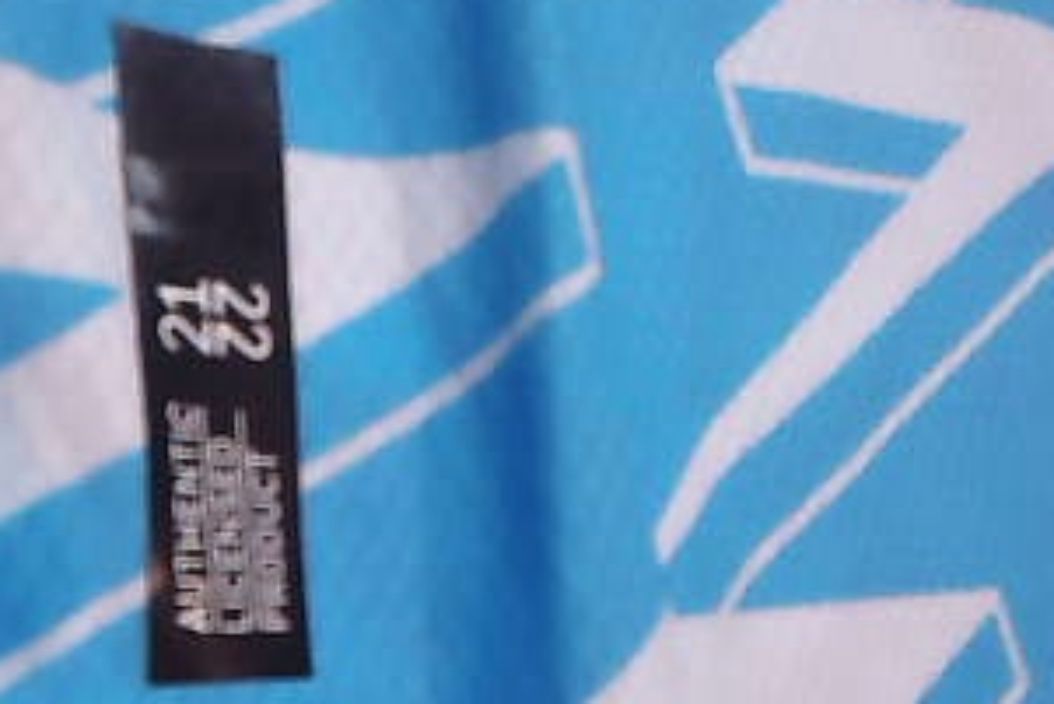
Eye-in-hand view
The overall length of the black label at x=201, y=106 works out to 49 millimetres.
